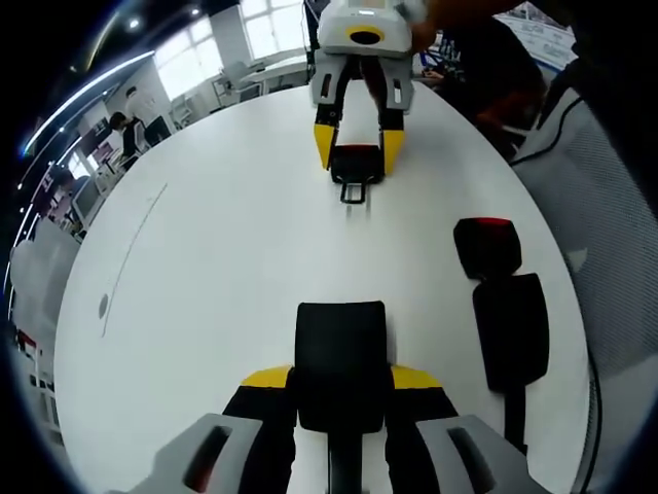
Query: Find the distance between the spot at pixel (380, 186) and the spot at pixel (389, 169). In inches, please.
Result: 0.8 inches.
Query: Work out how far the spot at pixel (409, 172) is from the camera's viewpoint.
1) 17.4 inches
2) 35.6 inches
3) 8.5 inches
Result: 3)
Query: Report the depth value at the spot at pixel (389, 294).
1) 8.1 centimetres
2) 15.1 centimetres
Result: 2)
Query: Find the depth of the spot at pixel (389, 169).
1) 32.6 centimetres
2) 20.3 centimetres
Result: 2)
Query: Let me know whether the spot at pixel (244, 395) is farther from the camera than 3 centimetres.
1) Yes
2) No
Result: 1)
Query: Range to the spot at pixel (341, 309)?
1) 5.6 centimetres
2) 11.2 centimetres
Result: 2)
